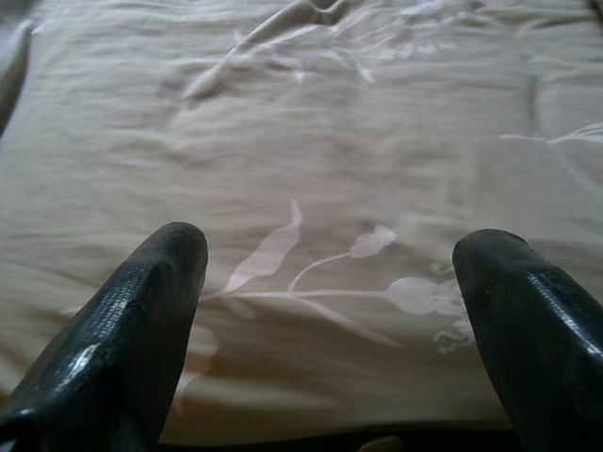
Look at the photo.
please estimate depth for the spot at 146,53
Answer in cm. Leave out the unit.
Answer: 29.2
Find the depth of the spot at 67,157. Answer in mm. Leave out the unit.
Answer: 245
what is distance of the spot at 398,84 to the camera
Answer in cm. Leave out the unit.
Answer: 26.9
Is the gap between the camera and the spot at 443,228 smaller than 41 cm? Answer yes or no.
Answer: Yes.
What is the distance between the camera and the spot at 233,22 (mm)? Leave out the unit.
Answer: 308
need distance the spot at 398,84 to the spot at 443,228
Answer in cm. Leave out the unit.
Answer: 11.8
